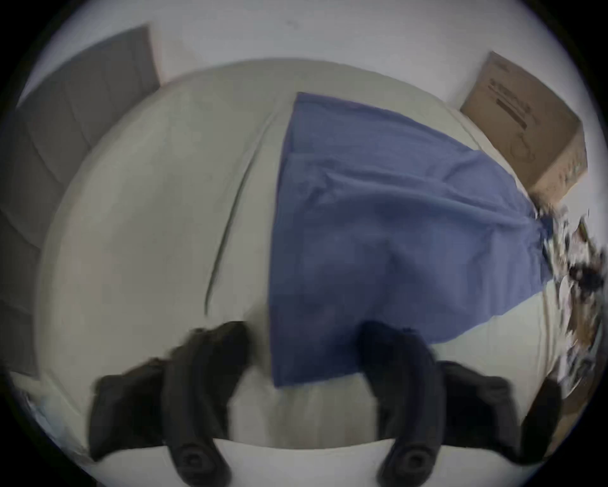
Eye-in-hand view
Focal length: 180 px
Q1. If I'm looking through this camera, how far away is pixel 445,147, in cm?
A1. 22.6cm

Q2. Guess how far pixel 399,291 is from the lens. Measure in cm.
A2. 14.5cm

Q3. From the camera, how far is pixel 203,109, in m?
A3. 0.218m

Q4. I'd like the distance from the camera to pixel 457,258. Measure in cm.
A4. 16.1cm

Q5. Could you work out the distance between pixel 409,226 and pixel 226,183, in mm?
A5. 188mm

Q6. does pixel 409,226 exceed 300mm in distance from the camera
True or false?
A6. False

